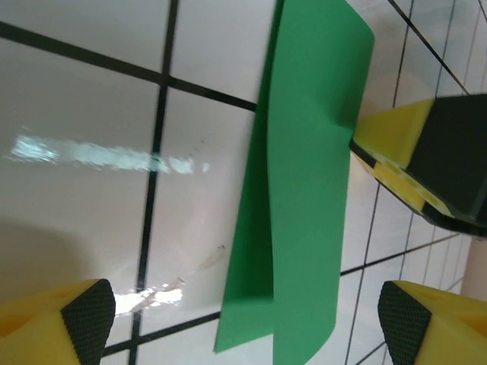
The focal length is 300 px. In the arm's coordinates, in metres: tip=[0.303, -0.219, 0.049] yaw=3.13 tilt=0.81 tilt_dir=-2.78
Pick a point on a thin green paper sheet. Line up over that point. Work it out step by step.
Thin green paper sheet: at (281, 290)
Going straight down, the gripper lands at: (175, 253)
Gap right in the picture ≈ 0.069 m
Gap up in the picture ≈ -0.045 m
Picture right, in the arm's axes = (cos(yaw), sin(yaw)) = (cos(3.13), sin(3.13)) = (-1.000, 0.012)
Picture up, in the arm's axes = (-sin(yaw), cos(yaw)) = (-0.012, -1.000)
Move = gap right * picture right + gap up * picture up = 0.069 * (-1.000, 0.012) + (-0.045) * (-0.012, -1.000) = (-0.068, 0.046) m
New position = tip + move = (0.303, -0.219) + (-0.068, 0.046) = (0.235, -0.173) m
Distance to move = sqrt((-0.068)^2 + 0.046^2) = 0.082 m
Lined up before moving (within 0.02 m)? 0.082 >= 0.02, so no
